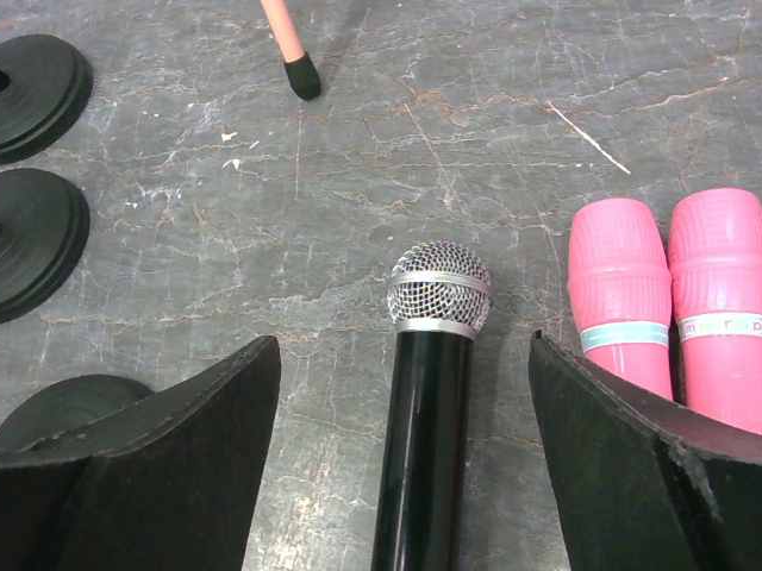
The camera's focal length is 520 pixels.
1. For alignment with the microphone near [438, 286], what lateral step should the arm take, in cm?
right: 1.4 cm
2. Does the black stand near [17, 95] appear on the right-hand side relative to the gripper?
nope
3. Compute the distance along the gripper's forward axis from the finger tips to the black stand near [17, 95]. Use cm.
approximately 26.0 cm
